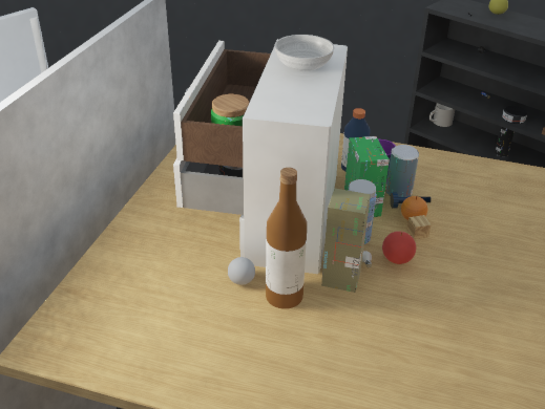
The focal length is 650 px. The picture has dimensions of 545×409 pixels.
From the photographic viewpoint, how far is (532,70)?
2.352 m

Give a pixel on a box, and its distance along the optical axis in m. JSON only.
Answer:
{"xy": [344, 239], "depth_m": 1.244}

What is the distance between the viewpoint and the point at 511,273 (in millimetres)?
1371

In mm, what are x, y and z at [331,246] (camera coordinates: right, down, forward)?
(115, 83, 1264)

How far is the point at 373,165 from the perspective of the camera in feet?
4.686

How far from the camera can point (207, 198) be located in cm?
131.0

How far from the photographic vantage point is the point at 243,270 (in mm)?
1297

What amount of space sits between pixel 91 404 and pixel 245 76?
3.327 feet

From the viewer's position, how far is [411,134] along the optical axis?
2711 mm

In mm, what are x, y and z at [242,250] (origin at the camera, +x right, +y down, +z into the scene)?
(-64, 97, 1374)

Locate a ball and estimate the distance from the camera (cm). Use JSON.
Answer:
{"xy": [240, 271], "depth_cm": 129.6}

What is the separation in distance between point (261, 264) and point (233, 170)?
212mm

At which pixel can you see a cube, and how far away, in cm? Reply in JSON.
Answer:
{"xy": [419, 227], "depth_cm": 143.6}

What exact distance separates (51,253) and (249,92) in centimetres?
57.9

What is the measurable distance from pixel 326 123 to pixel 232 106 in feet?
0.621

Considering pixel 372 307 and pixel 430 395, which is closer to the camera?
pixel 430 395

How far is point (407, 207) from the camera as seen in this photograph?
1478 mm

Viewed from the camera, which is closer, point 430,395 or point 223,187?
point 430,395

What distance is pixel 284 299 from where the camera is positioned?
126.4 centimetres
